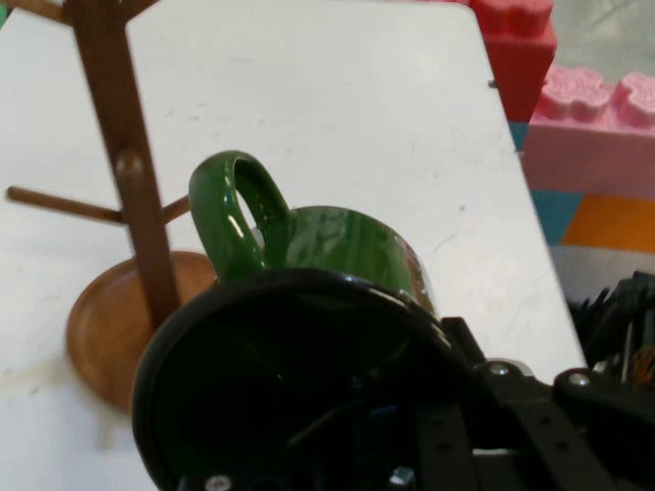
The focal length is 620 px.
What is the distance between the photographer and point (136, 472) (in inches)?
16.24

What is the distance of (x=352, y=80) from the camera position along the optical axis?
732 millimetres

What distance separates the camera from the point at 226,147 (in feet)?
2.096

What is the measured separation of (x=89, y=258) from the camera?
1.754 feet

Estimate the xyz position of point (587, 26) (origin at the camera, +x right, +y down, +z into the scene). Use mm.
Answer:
(860, -726, 2069)

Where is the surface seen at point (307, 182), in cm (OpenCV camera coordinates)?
(-2.0, -6.2, 61.1)

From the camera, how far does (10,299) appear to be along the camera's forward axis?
502mm

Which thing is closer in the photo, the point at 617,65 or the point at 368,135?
the point at 368,135

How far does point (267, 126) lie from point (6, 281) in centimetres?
29.6

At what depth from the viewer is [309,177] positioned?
0.615 metres

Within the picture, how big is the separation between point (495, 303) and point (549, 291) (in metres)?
0.051

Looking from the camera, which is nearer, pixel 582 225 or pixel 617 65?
pixel 582 225

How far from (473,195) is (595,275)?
857 mm

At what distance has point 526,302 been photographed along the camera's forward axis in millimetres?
524

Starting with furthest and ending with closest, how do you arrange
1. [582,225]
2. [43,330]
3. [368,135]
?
1. [582,225]
2. [368,135]
3. [43,330]

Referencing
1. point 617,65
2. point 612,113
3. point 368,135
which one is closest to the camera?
point 368,135

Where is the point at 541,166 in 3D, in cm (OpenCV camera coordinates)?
(41.1, -15.2, 119.6)

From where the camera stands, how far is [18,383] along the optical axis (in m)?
0.451

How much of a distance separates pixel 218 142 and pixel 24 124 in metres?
0.202

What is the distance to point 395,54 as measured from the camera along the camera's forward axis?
30.35 inches

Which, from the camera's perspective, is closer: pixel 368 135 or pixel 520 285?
pixel 520 285

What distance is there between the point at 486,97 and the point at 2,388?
22.35 inches

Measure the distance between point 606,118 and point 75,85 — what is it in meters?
0.905
